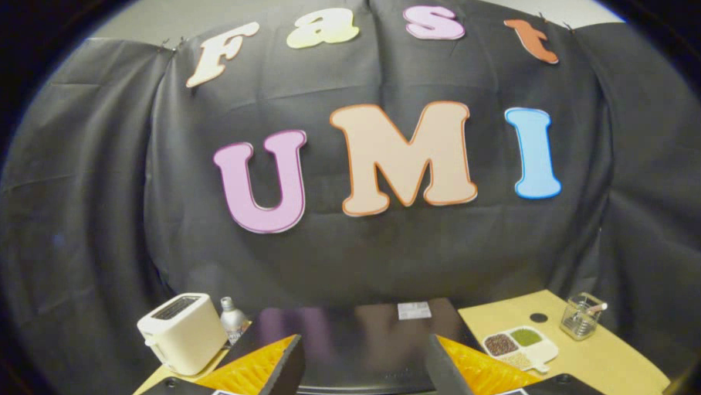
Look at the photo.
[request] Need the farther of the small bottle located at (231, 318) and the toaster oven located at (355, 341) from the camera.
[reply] For the small bottle located at (231, 318) versus the toaster oven located at (355, 341), the deeper object is the small bottle.
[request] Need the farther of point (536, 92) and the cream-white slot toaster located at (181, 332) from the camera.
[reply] For point (536, 92) versus the cream-white slot toaster located at (181, 332), the deeper object is point (536, 92).
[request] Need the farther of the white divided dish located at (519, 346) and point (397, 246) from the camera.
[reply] For the white divided dish located at (519, 346) versus point (397, 246), the deeper object is point (397, 246).
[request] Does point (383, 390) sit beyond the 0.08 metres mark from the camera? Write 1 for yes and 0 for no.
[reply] 1
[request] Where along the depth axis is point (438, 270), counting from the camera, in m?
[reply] The z-distance from the camera to point (438, 270) is 0.619 metres.
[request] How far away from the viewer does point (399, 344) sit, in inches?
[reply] The camera sees point (399, 344) at a depth of 9.6 inches.
